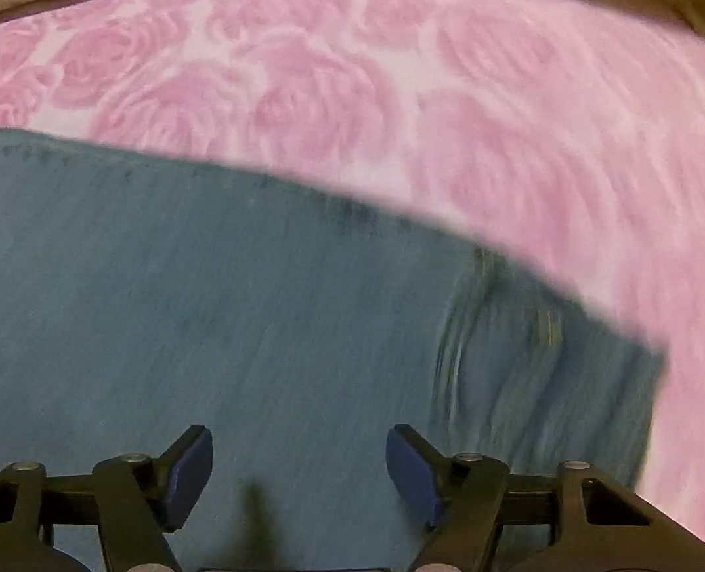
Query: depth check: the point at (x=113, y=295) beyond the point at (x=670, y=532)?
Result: Yes.
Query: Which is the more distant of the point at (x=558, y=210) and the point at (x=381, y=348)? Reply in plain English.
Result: Between the point at (x=558, y=210) and the point at (x=381, y=348), the object deeper in the scene is the point at (x=558, y=210).
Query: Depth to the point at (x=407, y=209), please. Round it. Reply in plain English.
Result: Looking through the camera, the point at (x=407, y=209) is about 0.28 m away.
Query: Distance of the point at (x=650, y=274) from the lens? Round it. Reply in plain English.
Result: The camera sees the point at (x=650, y=274) at a depth of 0.26 m.
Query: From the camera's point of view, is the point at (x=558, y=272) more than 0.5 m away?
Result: No.
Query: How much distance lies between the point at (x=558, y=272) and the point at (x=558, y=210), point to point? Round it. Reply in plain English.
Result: In the real scene, the point at (x=558, y=272) and the point at (x=558, y=210) are separated by 0.04 m, point to point.
